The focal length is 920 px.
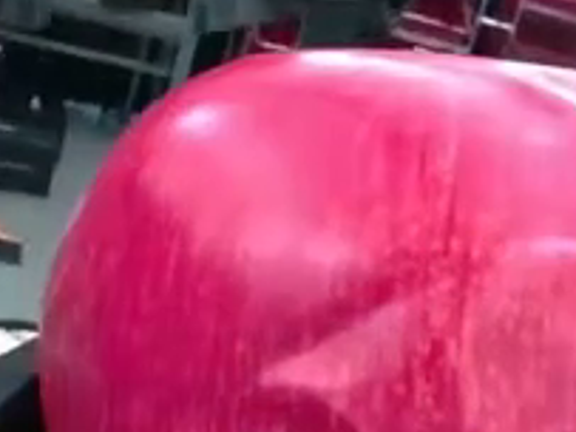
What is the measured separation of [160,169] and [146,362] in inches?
0.65

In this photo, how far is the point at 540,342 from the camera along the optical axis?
0.065m

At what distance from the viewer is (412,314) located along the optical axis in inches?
2.62

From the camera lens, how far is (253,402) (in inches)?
2.75

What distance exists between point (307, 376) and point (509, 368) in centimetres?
1.5

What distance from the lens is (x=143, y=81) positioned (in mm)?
4277

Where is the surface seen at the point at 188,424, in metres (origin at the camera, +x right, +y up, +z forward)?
(-0.008, -0.016, 0.073)

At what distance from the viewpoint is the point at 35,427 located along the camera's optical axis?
0.300 ft

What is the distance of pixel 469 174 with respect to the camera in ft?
0.228

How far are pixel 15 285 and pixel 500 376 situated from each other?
276.9 centimetres

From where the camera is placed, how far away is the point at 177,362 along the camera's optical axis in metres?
0.073

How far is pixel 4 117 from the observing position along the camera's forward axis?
346.1 centimetres

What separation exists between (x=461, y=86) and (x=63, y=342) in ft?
0.135

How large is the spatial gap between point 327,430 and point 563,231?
0.023 meters

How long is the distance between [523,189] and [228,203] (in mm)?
23

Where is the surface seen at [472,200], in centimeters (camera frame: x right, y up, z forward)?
(1.4, 0.1, 6.8)

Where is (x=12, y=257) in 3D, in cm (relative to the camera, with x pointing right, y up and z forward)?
(-83.9, -12.6, 284.8)

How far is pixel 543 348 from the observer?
2.58 inches
